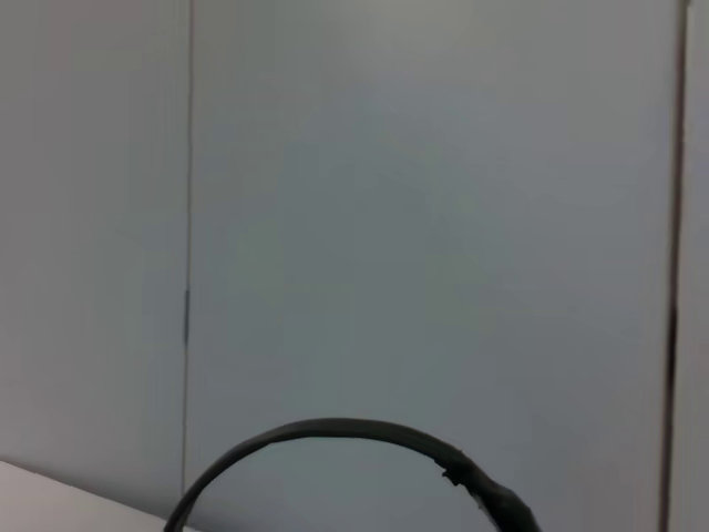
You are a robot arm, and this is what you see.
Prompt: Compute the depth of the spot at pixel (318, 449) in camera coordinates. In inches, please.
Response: 19.8

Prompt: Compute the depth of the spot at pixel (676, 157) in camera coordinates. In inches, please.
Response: 14.2

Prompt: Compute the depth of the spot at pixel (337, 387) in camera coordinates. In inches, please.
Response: 19.4

